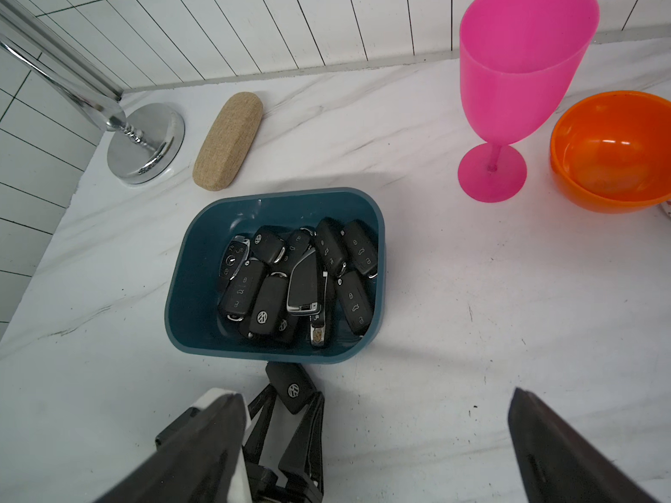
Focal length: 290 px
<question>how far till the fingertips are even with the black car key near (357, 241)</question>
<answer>About 23.6 centimeters.</answer>
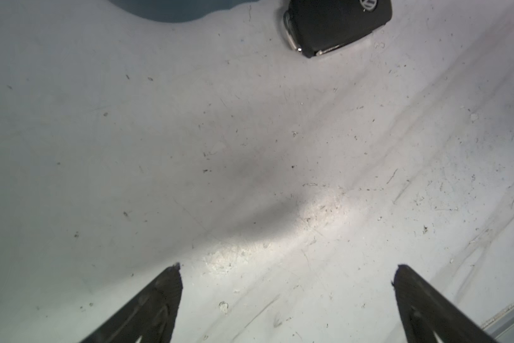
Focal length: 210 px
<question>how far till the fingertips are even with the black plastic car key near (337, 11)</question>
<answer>About 7.5 centimeters.</answer>
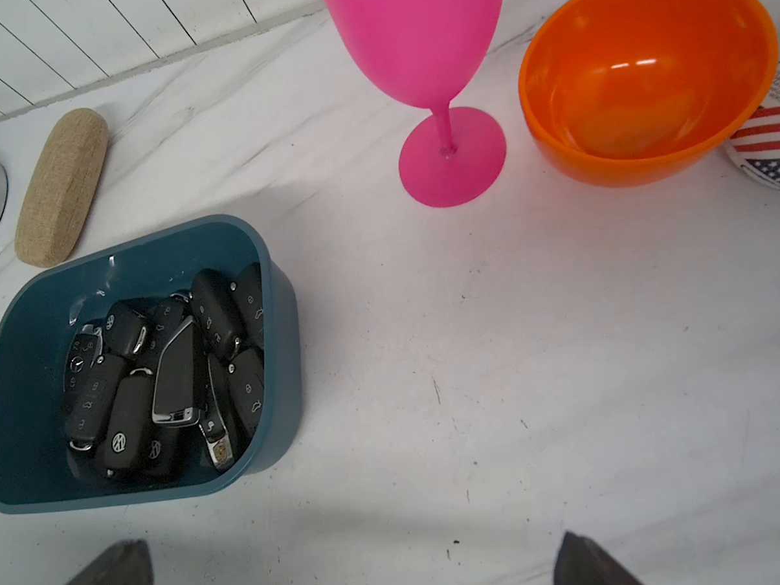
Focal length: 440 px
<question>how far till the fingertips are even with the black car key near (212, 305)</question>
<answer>About 22.5 centimeters.</answer>
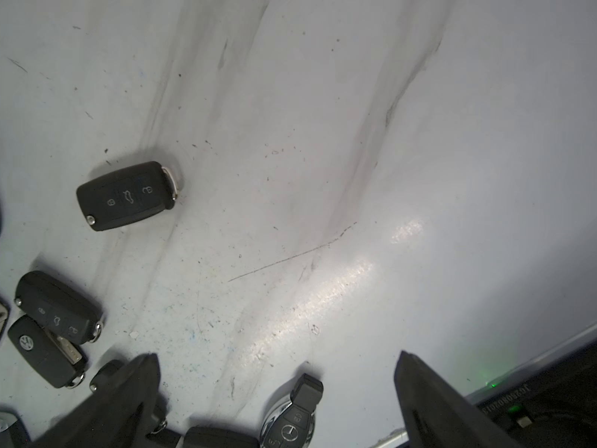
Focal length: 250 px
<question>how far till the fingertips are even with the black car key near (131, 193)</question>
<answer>About 9.0 centimeters.</answer>
